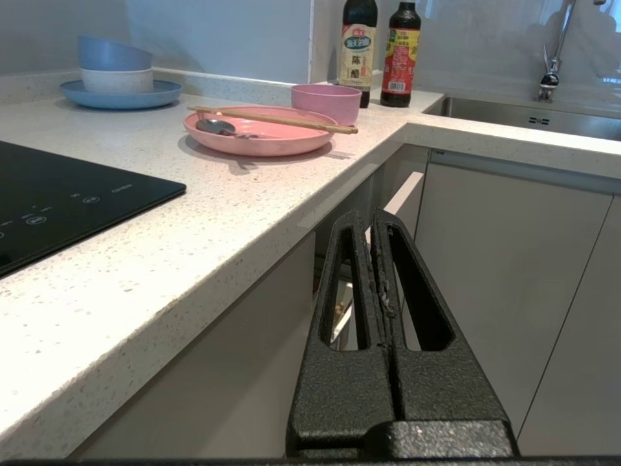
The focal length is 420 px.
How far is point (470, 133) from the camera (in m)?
0.72
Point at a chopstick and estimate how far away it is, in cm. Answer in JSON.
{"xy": [250, 115], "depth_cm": 54.8}
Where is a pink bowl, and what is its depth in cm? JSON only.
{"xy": [327, 99], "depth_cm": 61.3}
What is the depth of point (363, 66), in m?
0.79
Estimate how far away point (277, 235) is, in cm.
35.1
